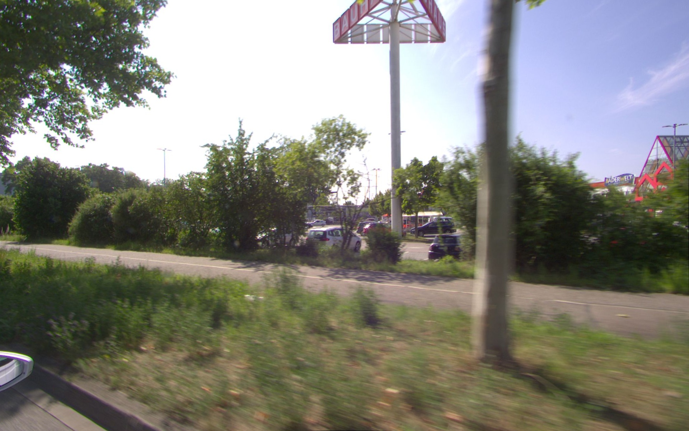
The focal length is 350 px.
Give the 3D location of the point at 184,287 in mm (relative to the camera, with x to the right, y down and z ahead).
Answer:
(-3171, 1242, 6946)

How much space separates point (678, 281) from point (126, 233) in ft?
78.2

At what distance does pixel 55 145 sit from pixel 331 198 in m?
10.8

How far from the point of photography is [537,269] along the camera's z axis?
937cm

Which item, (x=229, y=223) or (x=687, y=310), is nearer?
(x=687, y=310)

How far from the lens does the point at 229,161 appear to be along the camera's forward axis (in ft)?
48.4

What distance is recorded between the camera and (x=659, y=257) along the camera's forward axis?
27.5 ft

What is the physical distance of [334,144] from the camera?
12.8m

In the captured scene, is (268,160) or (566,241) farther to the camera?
(268,160)

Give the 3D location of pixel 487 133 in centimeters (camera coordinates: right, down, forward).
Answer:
(122, -73, 302)

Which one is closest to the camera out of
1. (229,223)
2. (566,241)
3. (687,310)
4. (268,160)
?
(687,310)

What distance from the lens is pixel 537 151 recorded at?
932 centimetres

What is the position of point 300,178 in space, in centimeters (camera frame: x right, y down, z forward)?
(-152, -141, 1192)

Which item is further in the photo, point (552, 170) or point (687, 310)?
point (552, 170)

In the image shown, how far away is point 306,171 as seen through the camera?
43.3ft

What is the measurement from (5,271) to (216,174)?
26.6ft

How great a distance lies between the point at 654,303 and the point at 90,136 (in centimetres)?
1724

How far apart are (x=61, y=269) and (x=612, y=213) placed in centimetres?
1410

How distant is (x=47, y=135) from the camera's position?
12.5 meters

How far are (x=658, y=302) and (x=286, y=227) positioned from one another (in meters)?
12.1

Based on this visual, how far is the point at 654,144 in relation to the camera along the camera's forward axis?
62.0 m

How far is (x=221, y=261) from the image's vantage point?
12542mm

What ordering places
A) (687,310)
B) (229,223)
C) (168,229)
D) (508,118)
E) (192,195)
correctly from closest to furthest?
1. (508,118)
2. (687,310)
3. (229,223)
4. (192,195)
5. (168,229)
